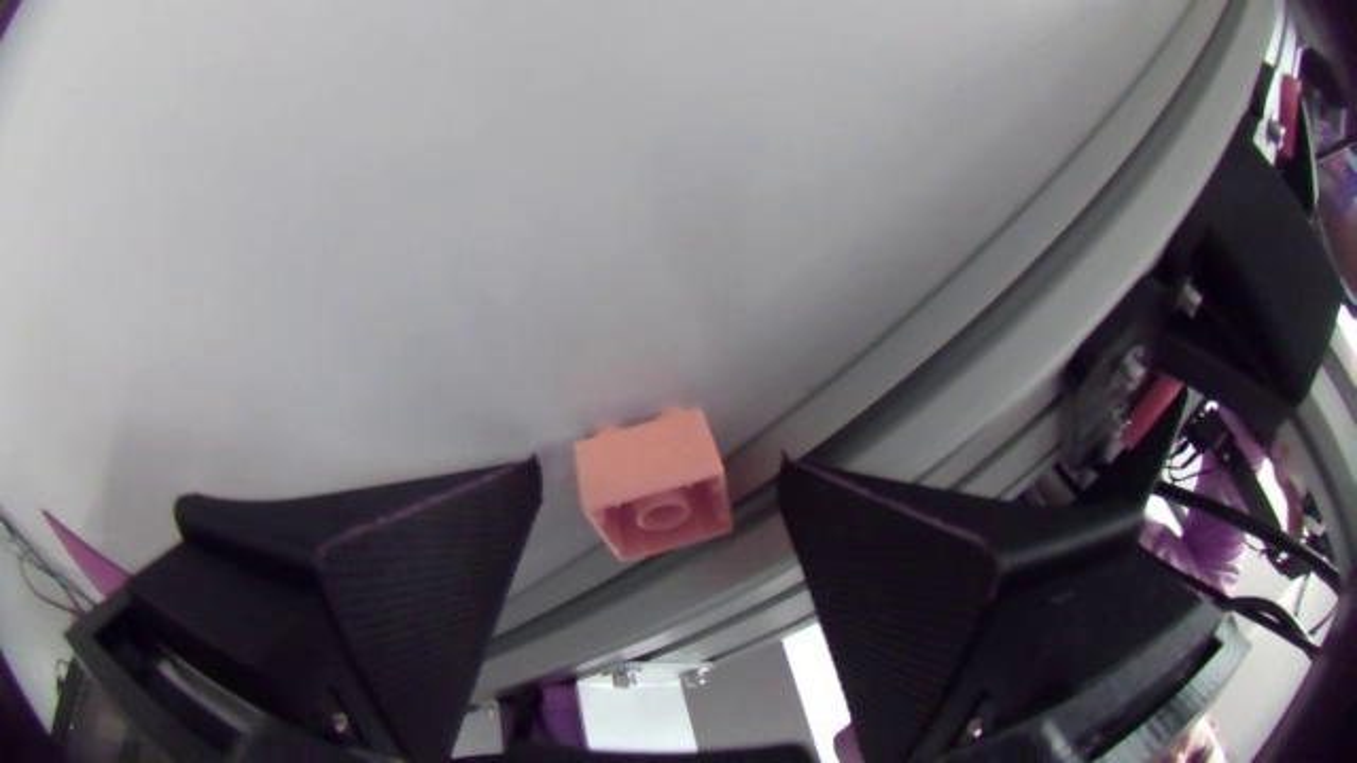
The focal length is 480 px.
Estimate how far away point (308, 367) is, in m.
0.087
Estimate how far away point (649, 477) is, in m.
0.099
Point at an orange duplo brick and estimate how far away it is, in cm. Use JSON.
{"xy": [647, 465], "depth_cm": 10.2}
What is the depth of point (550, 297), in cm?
8.9
